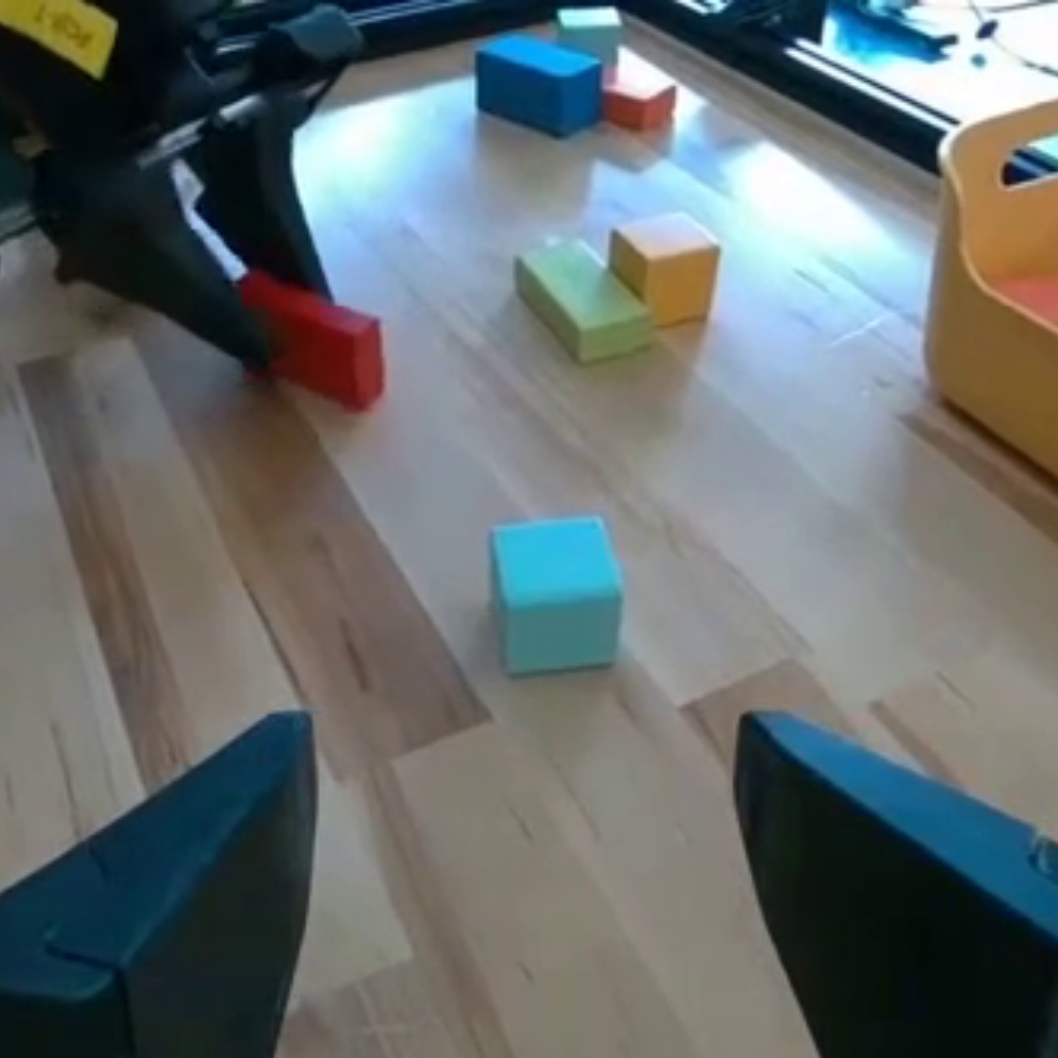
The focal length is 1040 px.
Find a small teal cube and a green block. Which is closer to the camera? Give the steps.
Small teal cube: at (559, 587), depth ≈ 25.8 cm
Green block: at (587, 307), depth ≈ 37.5 cm
Depths: 25.8 < 37.5
Answer: small teal cube
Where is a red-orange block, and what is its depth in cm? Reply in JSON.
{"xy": [333, 345], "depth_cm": 35.1}
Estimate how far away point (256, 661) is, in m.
0.284
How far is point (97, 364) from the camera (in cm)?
38.8
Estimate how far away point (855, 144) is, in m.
0.495
